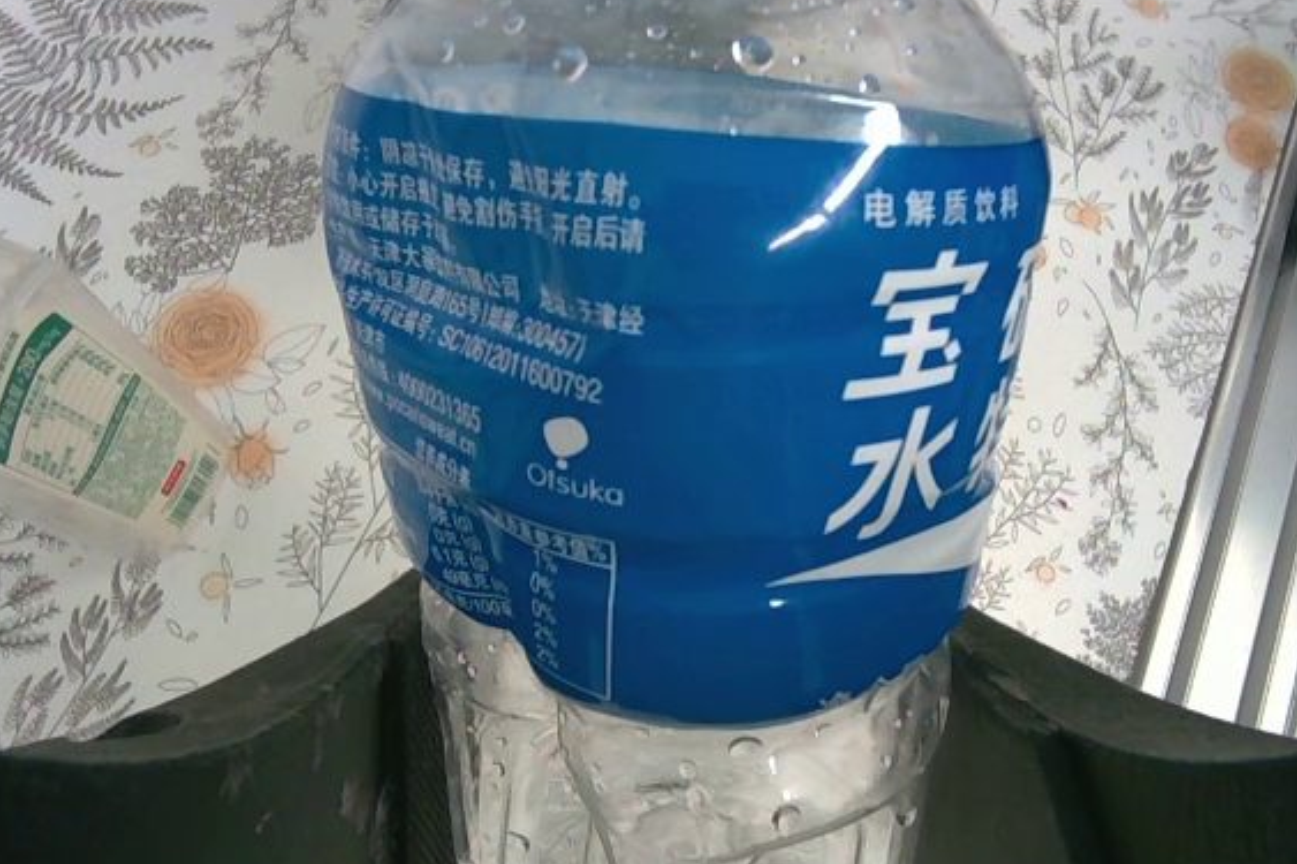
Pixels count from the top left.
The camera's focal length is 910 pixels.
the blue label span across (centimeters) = 5.4
